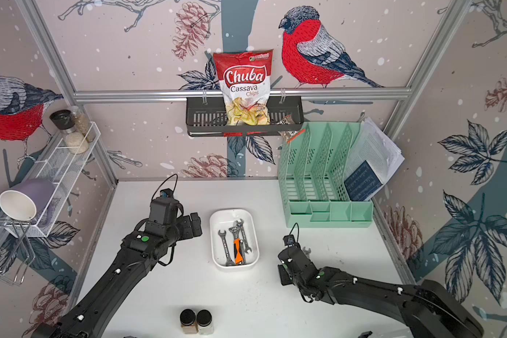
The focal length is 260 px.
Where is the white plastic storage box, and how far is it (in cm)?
(221, 219), 106.2 cm
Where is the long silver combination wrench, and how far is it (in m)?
(230, 262), 0.960 m
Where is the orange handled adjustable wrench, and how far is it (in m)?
(238, 249), 0.979 m
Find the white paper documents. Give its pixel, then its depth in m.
(372, 144), 1.003 m
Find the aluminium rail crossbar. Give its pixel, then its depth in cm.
(361, 94), 95.4 cm
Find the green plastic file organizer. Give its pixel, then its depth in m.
(314, 195), 1.169 m
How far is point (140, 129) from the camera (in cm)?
109.6
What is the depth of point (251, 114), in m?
0.89
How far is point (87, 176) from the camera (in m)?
1.08
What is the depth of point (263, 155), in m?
1.22
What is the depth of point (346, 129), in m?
1.06
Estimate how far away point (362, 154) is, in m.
1.07
